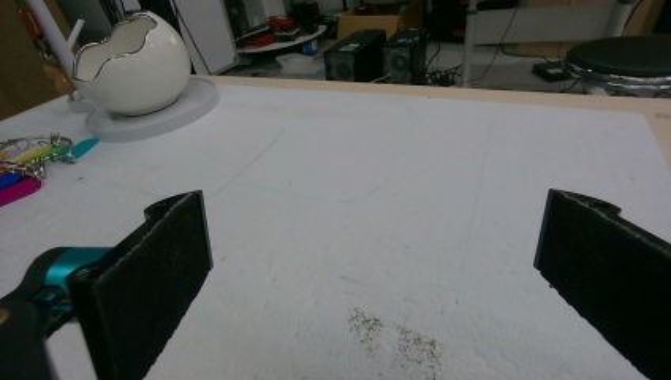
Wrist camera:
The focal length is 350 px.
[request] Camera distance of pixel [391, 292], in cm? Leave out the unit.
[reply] 19.7
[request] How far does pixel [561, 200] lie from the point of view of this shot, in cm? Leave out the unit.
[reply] 8.2
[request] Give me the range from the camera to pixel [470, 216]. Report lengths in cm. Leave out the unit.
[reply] 23.7
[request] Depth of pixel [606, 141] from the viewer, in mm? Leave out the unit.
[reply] 288
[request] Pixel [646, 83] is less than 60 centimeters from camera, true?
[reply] No
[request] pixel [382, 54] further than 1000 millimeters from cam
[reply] Yes
